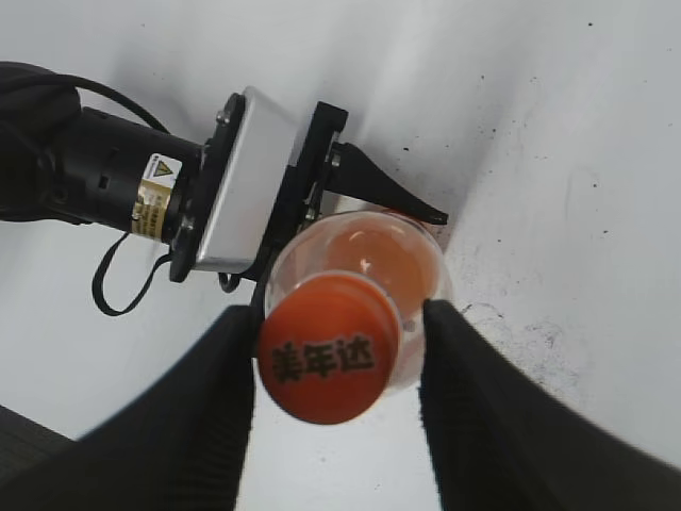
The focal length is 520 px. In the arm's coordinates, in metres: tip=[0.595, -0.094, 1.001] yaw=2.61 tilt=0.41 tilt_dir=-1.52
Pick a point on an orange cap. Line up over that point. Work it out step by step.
Orange cap: at (330, 340)
Spot straight below the gripper: (337, 346)
Offset right in the image ≈ 0.000 m
Offset up in the image ≈ 0.004 m
Image right, in the arm's axes = (cos(yaw), sin(yaw)) = (cos(2.61), sin(2.61)) = (-0.862, 0.507)
Image up, in the arm's axes = (-sin(yaw), cos(yaw)) = (-0.507, -0.862)
Move = offset right × image right + offset up × image up = 0.000 × (-0.862, 0.507) + 0.004 × (-0.507, -0.862) = (-0.002, -0.003) m
New position = tip + move = (0.595, -0.094) + (-0.002, -0.003) = (0.593, -0.097) m
Length of the move = √((-0.002)² + (-0.003)²) = 0.004 m
Lined up already (within 0.02 m)? 0.004 < 0.02, so yes
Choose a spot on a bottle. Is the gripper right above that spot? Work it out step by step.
Bottle: at (351, 282)
Spot straight below the gripper: (337, 346)
Offset right in the image ≈ 0.004 m
Offset up in the image ≈ 0.015 m
Image right, in the arm's axes = (cos(yaw), sin(yaw)) = (cos(2.61), sin(2.61)) = (-0.862, 0.507)
Image up, in the arm's axes = (-sin(yaw), cos(yaw)) = (-0.507, -0.862)
Move = offset right × image right + offset up × image up = 0.004 × (-0.862, 0.507) + 0.015 × (-0.507, -0.862) = (-0.011, -0.011) m
New position = tip + move = (0.595, -0.094) + (-0.011, -0.011) = (0.584, -0.105) m
Length of the move = √((-0.011)² + (-0.011)²) = 0.016 m
Lined up (within 0.02 m)? 0.016 < 0.02, so yes
